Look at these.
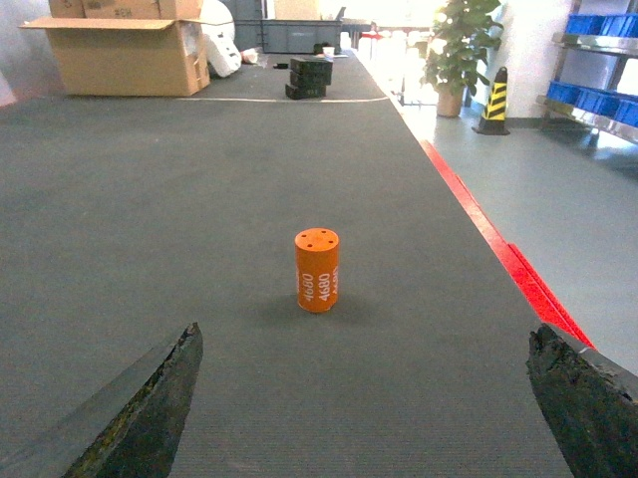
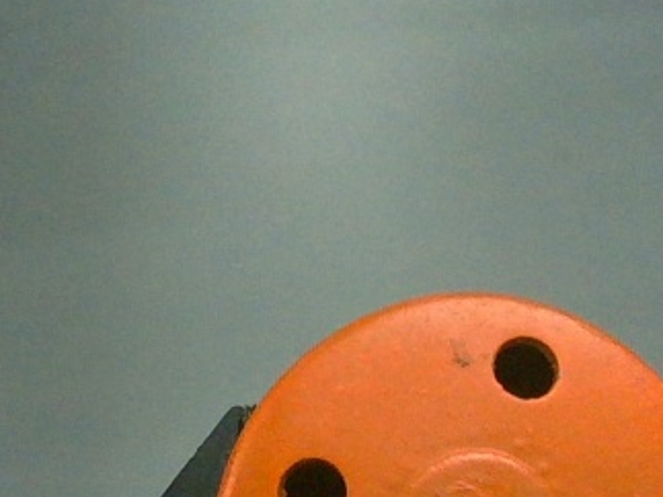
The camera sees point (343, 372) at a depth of 2.9 inches.
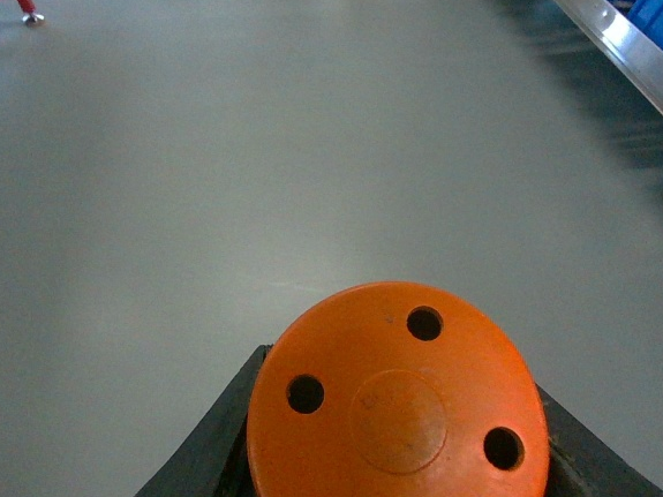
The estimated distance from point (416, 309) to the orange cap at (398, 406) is 0.6 inches.
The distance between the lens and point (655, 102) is 49.1 inches.
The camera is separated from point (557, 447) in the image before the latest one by 2.8 inches.
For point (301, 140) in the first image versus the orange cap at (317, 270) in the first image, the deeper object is point (301, 140) in the first image.
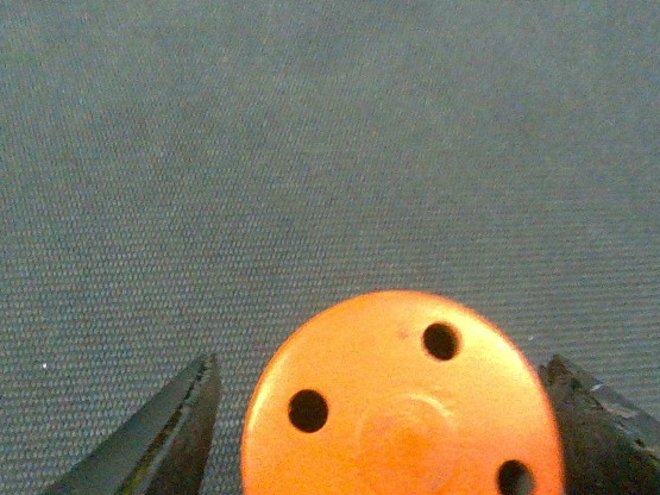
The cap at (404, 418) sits 2.5 inches from the camera.
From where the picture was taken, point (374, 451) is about 2.6 inches away.
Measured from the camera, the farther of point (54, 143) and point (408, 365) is point (54, 143).
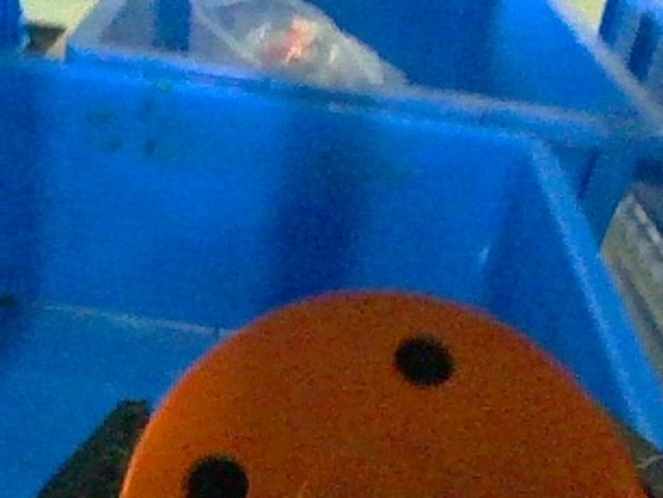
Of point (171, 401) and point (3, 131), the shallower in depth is point (171, 401).
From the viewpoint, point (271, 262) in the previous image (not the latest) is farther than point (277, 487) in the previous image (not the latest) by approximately 3.2 inches.
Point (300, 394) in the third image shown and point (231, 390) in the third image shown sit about 0.4 inches from each other.
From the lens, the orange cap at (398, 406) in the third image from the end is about 2.7 inches away.
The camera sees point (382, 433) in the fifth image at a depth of 2.8 inches.
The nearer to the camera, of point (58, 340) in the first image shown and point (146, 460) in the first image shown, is point (146, 460) in the first image shown.
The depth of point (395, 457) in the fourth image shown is 2.6 inches.
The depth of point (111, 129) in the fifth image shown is 18.6 inches.
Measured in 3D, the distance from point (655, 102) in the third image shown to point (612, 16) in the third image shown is 12.2 inches.
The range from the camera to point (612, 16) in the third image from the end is 53.6 inches.
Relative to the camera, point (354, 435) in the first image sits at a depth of 12.1 inches.
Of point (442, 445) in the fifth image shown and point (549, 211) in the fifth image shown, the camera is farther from point (549, 211) in the fifth image shown.
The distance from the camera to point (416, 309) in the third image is 2.9 inches.
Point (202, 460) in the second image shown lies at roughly 3.0 inches from the camera.
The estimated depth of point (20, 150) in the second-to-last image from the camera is 6.5 inches.
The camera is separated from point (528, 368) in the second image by 3.0 inches.
